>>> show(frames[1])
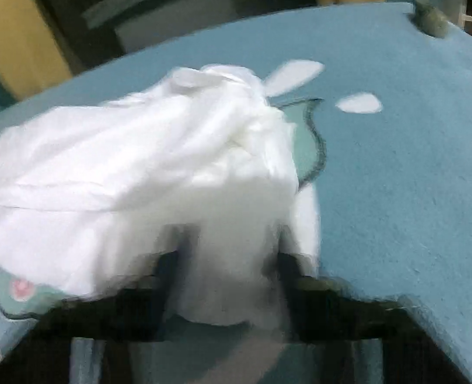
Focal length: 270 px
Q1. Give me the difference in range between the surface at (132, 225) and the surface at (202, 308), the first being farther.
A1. Just about 2.3 centimeters.

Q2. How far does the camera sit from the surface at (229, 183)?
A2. 14.3 centimeters from the camera.

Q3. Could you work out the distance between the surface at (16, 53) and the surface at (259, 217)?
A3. Roughly 63.3 centimeters in a straight line.

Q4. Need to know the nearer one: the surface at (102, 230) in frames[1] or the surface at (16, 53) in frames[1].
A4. Closer: the surface at (102, 230) in frames[1]

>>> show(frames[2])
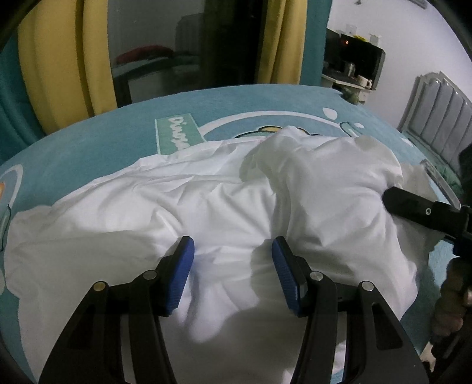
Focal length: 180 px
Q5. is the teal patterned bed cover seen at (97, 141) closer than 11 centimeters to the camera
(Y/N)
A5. N.

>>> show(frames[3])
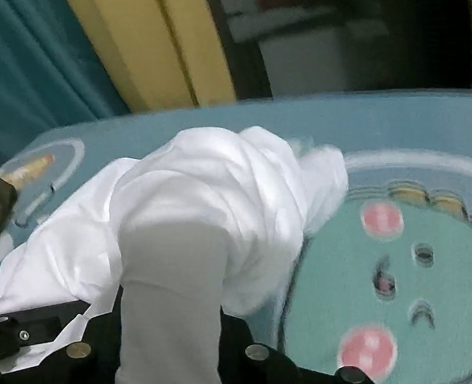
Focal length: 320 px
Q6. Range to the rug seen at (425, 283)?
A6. I'd estimate 17.2 centimeters.

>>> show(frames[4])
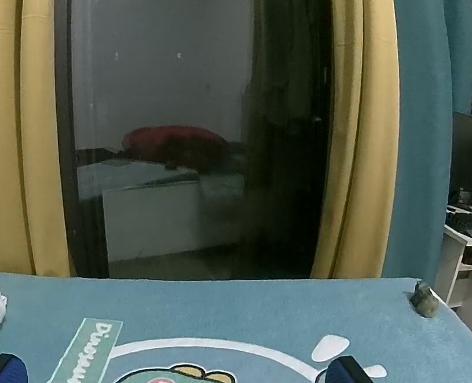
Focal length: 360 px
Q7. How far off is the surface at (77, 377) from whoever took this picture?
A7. The camera is 31.8 centimeters from the surface at (77, 377).

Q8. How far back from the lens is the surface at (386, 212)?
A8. I'd say 92.6 centimeters.

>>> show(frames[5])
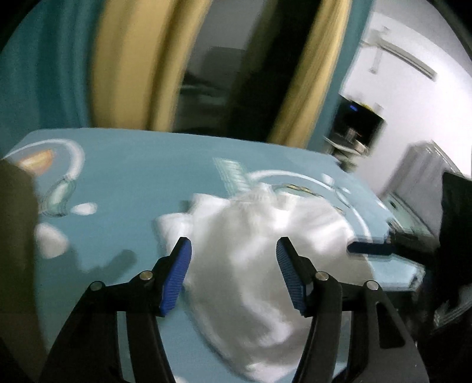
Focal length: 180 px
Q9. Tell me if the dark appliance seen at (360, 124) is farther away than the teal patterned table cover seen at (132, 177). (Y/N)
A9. Y.

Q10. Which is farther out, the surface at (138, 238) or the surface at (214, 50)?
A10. The surface at (214, 50) is more distant.

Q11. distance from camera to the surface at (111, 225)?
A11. 19.4 centimeters or so.

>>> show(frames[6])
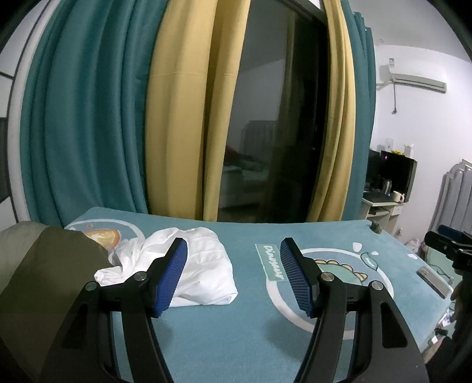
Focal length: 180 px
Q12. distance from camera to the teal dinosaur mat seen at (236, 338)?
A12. I'd say 21.3 centimeters.

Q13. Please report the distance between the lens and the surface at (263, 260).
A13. 42.0 centimeters.

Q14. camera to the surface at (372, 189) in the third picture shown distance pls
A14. Close to 25.3 centimeters.

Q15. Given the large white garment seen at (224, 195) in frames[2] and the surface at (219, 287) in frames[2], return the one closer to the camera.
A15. The surface at (219, 287) in frames[2] is closer to the camera.

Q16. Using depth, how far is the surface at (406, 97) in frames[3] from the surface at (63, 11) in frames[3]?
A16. Looks like 59.1 centimeters.

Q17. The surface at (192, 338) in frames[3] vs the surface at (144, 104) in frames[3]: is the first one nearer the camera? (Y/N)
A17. Y.

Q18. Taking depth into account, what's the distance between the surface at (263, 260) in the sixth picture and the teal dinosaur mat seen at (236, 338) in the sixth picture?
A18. ~22.5 centimeters

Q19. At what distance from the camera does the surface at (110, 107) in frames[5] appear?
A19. The camera is 37.3 centimeters from the surface at (110, 107) in frames[5].

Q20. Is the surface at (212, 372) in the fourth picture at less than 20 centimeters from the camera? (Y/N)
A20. N.

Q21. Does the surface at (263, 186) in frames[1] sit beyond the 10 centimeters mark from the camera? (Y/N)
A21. Y.

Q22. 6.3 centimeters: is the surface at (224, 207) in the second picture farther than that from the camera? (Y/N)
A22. Y.

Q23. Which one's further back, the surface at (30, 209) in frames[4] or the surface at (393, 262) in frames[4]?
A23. The farther one is the surface at (393, 262) in frames[4].

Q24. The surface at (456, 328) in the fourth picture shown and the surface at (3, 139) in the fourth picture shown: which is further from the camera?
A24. I think the surface at (3, 139) in the fourth picture shown.

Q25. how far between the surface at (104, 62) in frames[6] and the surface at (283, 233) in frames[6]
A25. That's roughly 78.9 centimeters.

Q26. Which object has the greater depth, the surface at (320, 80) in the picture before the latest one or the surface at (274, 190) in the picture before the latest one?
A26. That would be the surface at (320, 80) in the picture before the latest one.

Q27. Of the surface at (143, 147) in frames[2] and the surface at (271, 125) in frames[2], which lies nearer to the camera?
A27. The surface at (143, 147) in frames[2], by the look of it.

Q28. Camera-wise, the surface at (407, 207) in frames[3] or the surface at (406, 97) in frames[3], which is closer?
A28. The surface at (407, 207) in frames[3], I think.

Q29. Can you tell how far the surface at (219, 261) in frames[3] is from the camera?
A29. Maybe 9.9 centimeters.

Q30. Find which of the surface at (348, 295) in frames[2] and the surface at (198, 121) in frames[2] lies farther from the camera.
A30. It's the surface at (198, 121) in frames[2].

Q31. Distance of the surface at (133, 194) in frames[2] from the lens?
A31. Close to 14.4 centimeters.

